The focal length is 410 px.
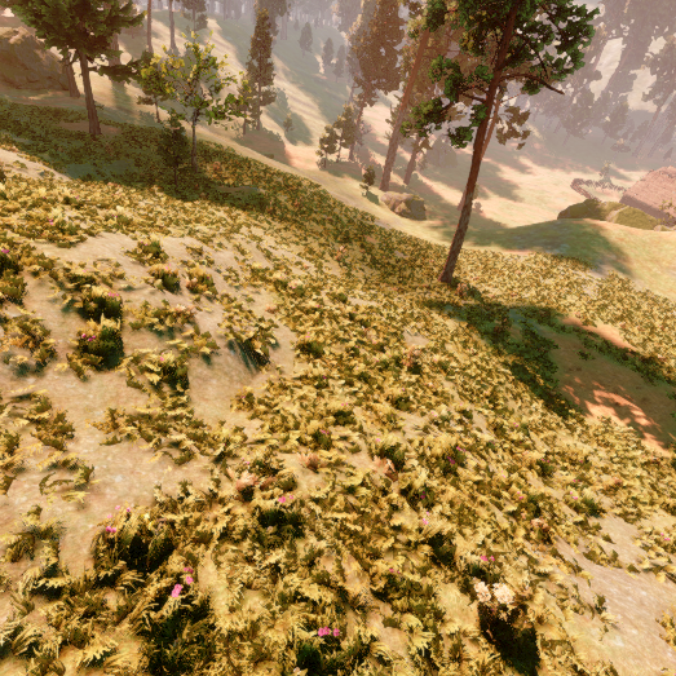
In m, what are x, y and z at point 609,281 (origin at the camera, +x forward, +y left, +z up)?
(31.44, -20.38, 4.36)

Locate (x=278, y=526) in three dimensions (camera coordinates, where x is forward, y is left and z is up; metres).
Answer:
(5.30, 0.75, -2.36)

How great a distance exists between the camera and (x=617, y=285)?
3106 centimetres

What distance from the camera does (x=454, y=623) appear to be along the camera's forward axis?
5.03m

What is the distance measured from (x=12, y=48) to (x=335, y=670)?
50419 millimetres

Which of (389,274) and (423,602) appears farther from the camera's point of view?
(389,274)

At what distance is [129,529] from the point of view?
13.8 feet

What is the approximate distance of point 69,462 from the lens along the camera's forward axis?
4811 mm

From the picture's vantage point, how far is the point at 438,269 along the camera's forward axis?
2859 centimetres

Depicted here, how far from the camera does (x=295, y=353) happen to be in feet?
34.5

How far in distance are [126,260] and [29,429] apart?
16.8 ft

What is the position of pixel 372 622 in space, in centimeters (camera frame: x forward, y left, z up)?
(463, -37, -306)

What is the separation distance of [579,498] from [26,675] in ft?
33.0

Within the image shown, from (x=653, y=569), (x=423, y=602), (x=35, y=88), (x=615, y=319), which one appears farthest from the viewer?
(x=35, y=88)

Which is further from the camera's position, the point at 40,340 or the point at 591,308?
the point at 591,308

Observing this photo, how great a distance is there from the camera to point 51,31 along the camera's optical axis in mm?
21239

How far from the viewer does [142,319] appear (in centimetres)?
764

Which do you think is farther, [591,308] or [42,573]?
[591,308]

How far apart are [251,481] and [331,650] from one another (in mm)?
2238

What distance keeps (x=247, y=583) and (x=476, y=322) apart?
1655 cm

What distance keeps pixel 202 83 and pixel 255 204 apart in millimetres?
60868

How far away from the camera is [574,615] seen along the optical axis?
5.57 meters

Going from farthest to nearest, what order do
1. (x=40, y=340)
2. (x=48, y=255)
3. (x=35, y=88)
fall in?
(x=35, y=88)
(x=48, y=255)
(x=40, y=340)
